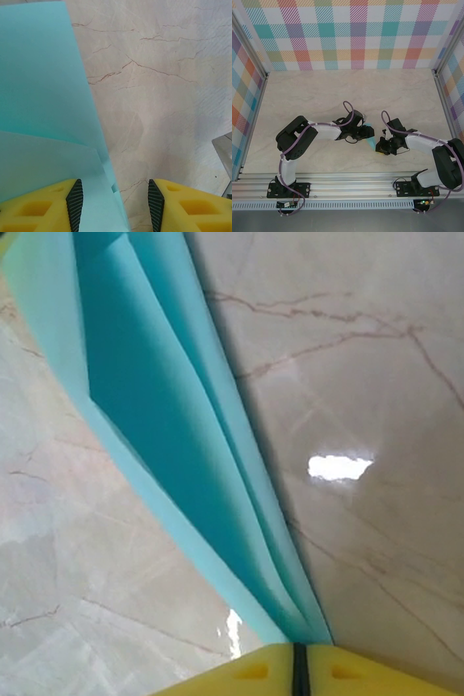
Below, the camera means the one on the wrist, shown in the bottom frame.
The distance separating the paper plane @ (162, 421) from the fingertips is 5.0cm.
